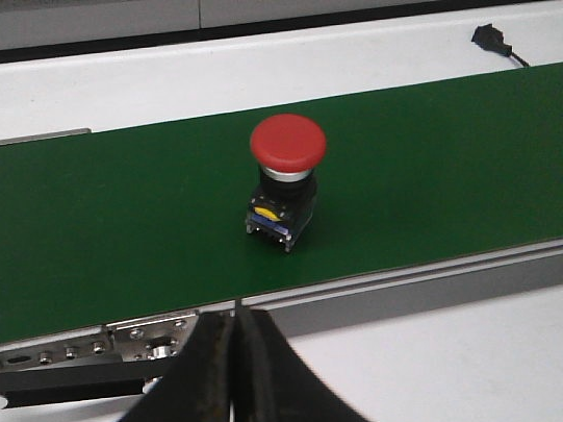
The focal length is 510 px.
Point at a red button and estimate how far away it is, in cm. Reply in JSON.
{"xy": [288, 143], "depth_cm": 24.9}
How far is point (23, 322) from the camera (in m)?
0.28
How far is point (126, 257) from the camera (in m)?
0.30
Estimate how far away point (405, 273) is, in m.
0.30
